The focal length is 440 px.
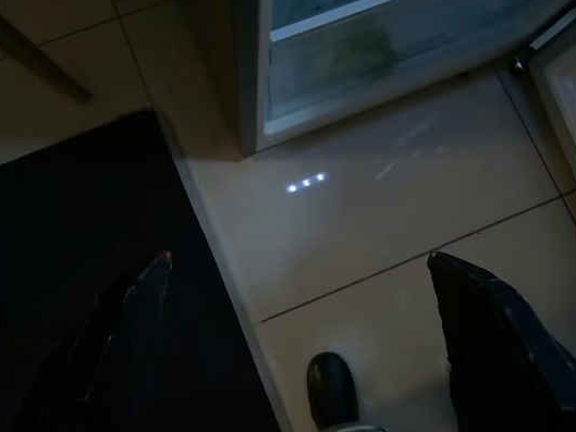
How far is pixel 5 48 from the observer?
53.9 cm

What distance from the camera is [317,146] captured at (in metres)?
0.725

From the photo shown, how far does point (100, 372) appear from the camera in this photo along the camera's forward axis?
2.70 inches

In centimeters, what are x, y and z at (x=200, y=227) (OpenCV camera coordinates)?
(-13.8, 1.9, 69.0)

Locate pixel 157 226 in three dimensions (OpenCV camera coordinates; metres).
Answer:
(-0.207, 0.018, 0.685)

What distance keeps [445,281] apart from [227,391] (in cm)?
61.9

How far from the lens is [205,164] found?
0.707 m

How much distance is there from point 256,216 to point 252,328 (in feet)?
0.577

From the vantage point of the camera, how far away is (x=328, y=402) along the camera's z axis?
0.642 metres

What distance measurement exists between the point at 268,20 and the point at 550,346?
34.8 cm

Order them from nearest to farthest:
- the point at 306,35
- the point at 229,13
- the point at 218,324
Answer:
the point at 229,13 → the point at 306,35 → the point at 218,324

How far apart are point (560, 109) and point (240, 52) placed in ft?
1.857

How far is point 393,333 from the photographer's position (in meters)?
0.689

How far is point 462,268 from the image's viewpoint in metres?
0.098

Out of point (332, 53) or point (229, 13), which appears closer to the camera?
point (229, 13)

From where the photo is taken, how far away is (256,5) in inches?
13.13

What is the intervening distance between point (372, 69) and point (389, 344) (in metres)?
0.416

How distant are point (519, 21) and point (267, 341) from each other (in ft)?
2.057

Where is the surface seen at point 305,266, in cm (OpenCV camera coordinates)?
(2.7, 8.0, 69.5)

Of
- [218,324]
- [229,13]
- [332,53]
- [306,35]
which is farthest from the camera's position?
[218,324]

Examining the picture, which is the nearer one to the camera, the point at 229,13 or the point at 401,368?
the point at 229,13

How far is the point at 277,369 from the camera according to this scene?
2.199 ft

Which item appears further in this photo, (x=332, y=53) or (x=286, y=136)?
(x=286, y=136)
